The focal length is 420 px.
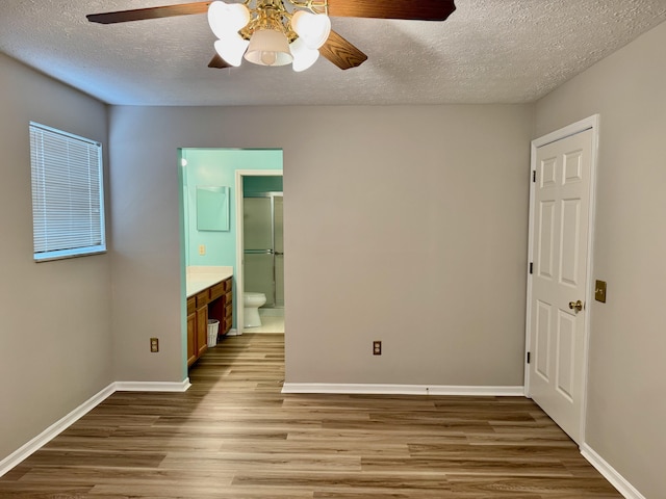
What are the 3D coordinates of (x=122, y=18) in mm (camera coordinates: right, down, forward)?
(-720, -791, 1428)

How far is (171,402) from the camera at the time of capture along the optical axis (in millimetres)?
3340

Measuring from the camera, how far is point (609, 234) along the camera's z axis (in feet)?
7.77

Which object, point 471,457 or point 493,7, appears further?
point 471,457

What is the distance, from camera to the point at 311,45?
4.65 ft

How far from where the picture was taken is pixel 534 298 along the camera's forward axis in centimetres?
331

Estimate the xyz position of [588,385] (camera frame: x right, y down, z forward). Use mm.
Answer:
(1569, 834, 2566)

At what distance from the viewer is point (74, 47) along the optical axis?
88.7 inches

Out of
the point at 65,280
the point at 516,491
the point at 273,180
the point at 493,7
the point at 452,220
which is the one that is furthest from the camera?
the point at 273,180

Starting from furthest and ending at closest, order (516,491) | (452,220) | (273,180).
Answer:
(273,180), (452,220), (516,491)

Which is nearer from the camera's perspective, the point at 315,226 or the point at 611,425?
the point at 611,425

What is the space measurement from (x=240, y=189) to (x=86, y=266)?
227cm

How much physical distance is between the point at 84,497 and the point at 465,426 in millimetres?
2375

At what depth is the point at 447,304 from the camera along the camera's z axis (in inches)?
137

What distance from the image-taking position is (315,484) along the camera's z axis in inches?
90.8

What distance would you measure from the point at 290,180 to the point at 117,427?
7.30 feet

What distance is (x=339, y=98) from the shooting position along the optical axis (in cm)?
319

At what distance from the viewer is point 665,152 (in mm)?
1985

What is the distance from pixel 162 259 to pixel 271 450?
1.79 meters

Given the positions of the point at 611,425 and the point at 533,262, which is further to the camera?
the point at 533,262

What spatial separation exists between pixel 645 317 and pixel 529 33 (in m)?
1.54

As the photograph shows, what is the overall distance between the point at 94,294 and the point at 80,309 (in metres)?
0.19

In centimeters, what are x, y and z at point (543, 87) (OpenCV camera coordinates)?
(149, -114, 295)
